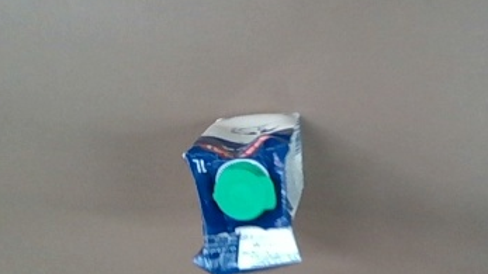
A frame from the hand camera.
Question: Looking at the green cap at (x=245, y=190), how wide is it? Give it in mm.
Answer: 33 millimetres

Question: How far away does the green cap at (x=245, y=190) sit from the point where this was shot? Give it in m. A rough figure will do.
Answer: 0.31 metres

